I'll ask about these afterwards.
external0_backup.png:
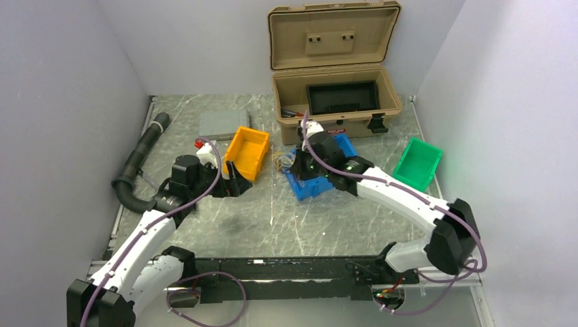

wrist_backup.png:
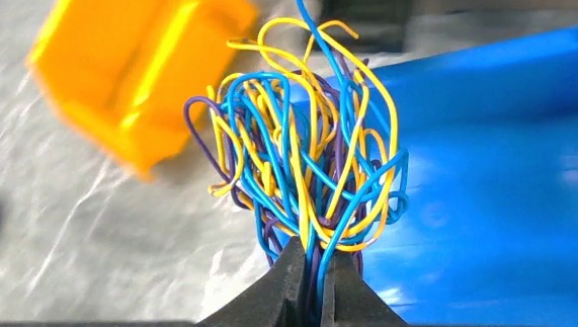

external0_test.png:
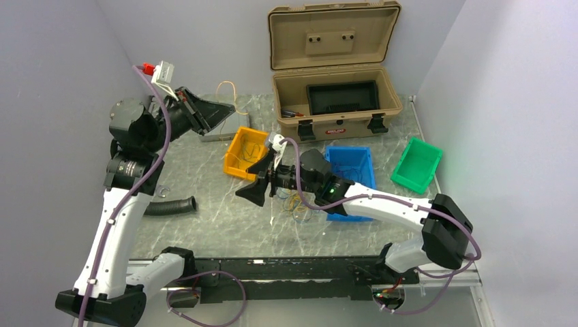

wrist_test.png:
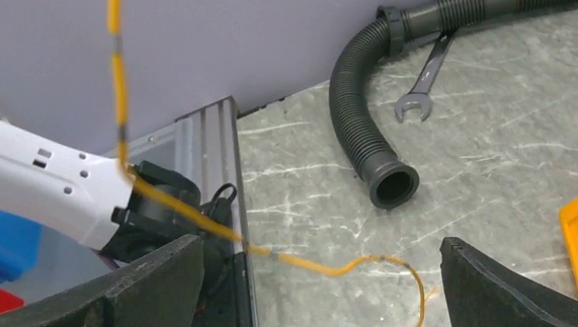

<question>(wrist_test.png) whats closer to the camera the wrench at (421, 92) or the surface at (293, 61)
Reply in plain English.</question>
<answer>The wrench at (421, 92) and the surface at (293, 61) differ in depth, and the closer of them is the wrench at (421, 92).</answer>
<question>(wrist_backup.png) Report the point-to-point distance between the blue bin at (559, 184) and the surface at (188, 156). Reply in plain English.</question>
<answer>distance from the blue bin at (559, 184) to the surface at (188, 156) is roughly 29.9 cm</answer>
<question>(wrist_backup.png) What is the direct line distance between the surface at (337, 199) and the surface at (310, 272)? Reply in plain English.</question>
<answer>In the real scene, the surface at (337, 199) and the surface at (310, 272) are separated by 2.2 cm, point to point.</answer>
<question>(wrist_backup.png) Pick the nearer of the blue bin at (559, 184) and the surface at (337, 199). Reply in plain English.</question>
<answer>Of the blue bin at (559, 184) and the surface at (337, 199), nearest the camera position is the surface at (337, 199).</answer>
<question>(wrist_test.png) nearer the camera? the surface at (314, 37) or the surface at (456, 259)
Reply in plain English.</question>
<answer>Depth-wise, of the surface at (314, 37) and the surface at (456, 259), the nearer is the surface at (456, 259).</answer>
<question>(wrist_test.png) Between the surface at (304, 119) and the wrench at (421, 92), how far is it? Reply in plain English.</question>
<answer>The Euclidean distance from the wrench at (421, 92) to the surface at (304, 119) measures 15.8 cm.</answer>
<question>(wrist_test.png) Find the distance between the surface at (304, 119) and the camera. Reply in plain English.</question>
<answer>The depth of the surface at (304, 119) is 59.6 cm.</answer>
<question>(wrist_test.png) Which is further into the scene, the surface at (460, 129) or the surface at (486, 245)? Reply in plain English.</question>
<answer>Of the two, the surface at (460, 129) and the surface at (486, 245), the farther is the surface at (460, 129).</answer>
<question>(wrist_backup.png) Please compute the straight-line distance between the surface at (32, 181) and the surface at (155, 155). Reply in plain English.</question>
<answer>The distance from the surface at (32, 181) to the surface at (155, 155) is 18.2 cm.</answer>
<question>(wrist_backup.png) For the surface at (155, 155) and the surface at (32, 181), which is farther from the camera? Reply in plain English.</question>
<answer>Given the surface at (155, 155) and the surface at (32, 181), the farther one from the lens is the surface at (32, 181).</answer>
